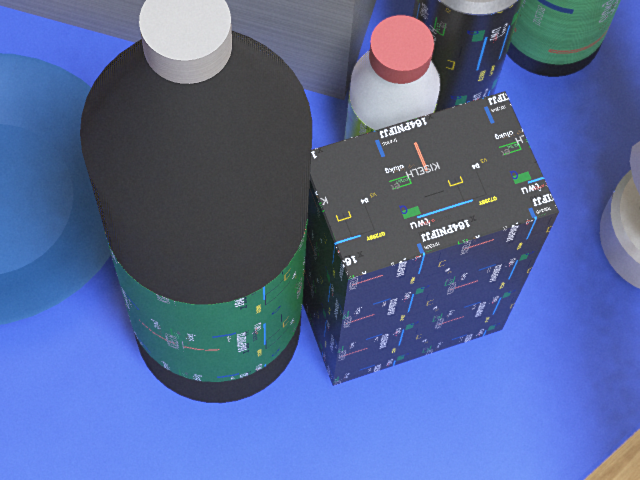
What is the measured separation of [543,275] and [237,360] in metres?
0.19

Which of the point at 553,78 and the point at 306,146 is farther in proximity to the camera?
the point at 553,78

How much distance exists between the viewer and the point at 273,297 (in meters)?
0.62

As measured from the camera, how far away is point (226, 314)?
606 millimetres

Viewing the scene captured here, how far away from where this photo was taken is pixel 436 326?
70.4 cm

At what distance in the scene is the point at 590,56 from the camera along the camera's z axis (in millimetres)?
806

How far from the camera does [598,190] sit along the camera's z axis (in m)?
0.79

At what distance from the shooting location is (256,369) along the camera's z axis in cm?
69.8

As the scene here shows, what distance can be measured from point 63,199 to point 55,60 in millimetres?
89

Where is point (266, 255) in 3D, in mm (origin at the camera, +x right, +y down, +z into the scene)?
(-21, 6, 564)

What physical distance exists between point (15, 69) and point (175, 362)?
0.21m

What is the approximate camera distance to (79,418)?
0.73m

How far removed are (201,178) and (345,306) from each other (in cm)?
14.1

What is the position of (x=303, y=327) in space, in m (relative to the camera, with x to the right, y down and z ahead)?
(-0.009, 0.047, 0.752)

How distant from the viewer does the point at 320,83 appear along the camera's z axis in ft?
2.60

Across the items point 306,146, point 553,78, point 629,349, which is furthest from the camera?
point 553,78

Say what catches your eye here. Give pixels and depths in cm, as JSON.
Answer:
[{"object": "bottle", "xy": [203, 197], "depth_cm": 50.9}]

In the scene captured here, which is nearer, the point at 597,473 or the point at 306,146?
the point at 306,146
